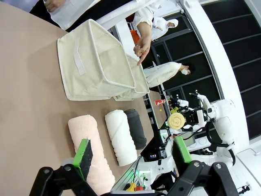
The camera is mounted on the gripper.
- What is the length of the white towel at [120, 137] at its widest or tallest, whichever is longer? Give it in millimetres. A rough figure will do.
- About 209 mm.
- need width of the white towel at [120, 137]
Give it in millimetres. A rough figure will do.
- About 77 mm.
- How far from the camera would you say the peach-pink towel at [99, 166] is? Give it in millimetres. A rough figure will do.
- About 338 mm.
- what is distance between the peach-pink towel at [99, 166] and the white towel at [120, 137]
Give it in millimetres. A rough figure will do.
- About 197 mm.
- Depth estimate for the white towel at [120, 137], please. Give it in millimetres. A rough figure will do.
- About 528 mm.
